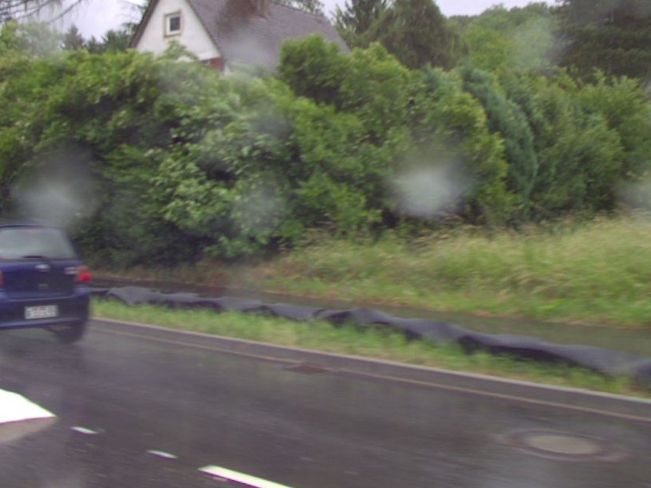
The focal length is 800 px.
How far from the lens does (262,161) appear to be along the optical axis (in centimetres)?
1448

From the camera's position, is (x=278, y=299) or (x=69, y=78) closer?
(x=278, y=299)

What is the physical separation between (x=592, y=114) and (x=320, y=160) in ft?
67.5

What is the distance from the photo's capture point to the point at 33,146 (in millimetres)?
15096

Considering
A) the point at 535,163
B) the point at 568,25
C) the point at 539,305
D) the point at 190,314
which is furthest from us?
the point at 568,25

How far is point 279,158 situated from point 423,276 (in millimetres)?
3834

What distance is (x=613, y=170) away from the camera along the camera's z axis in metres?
29.9

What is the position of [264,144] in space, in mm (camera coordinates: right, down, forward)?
(-1112, -1747, 14308)

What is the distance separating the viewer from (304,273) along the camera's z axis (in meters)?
13.6

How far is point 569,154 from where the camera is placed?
2440 cm

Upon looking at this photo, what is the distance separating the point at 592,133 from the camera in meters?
29.0

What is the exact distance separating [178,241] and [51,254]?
6.58m

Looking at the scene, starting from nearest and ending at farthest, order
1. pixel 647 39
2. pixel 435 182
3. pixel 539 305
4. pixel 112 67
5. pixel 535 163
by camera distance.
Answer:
pixel 539 305 → pixel 112 67 → pixel 435 182 → pixel 535 163 → pixel 647 39

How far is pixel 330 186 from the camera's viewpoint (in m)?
14.9

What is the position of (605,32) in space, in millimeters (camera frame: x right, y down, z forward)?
(18750, -13939, 54897)

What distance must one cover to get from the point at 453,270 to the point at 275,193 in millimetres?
3673

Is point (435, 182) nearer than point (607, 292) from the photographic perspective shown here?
No

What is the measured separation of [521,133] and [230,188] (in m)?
9.07

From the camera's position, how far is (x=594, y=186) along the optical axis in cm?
2954

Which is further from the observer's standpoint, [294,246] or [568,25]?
[568,25]

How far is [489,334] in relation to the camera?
11653 mm

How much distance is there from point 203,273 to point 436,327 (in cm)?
422

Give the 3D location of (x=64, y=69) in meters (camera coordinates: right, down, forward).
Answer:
(-5.31, -3.45, 15.68)
